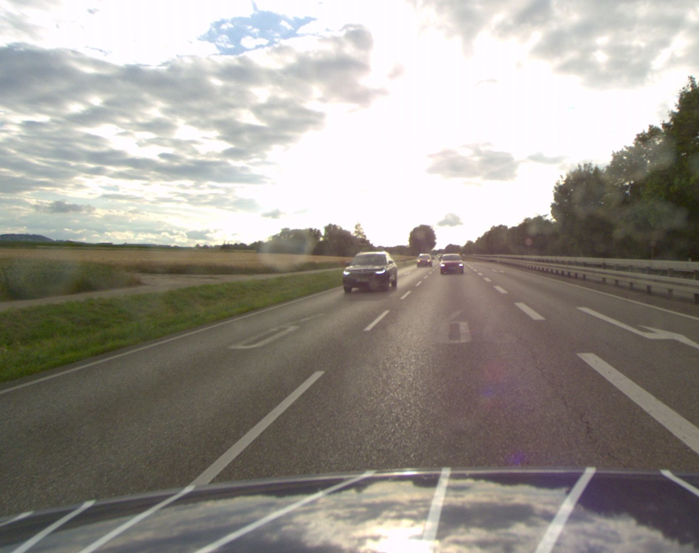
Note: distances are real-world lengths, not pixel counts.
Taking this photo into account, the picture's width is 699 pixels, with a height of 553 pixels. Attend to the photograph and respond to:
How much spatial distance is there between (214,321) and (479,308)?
696 centimetres

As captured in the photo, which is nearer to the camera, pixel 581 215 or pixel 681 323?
pixel 681 323

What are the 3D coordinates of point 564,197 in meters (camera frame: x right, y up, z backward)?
(28.92, 10.46, -51.65)

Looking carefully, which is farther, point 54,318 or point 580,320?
point 54,318

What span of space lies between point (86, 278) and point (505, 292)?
647 inches

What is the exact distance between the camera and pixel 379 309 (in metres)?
12.8

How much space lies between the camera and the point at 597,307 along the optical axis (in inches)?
420

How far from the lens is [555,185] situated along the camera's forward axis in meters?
53.2

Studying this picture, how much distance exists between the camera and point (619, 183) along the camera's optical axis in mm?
36623

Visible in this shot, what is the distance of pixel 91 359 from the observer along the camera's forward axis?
8340 millimetres

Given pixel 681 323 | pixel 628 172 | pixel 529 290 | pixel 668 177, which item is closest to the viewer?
pixel 681 323

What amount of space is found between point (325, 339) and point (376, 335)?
1005 millimetres

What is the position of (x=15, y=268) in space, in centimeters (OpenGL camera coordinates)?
(-1273, 42, -2067)

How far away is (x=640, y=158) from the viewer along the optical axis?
33407mm

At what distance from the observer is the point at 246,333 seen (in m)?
10.3

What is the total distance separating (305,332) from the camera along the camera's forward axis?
9.77m

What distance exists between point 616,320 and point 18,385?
10598 millimetres

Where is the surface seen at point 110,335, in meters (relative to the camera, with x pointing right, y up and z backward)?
(-5.53, -1.40, -12.24)

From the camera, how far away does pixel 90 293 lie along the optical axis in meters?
19.3

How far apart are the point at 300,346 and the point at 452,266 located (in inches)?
929

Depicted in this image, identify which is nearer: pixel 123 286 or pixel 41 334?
pixel 41 334

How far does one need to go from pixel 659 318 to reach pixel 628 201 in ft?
108

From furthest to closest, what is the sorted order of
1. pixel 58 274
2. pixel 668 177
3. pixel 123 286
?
pixel 668 177 → pixel 123 286 → pixel 58 274
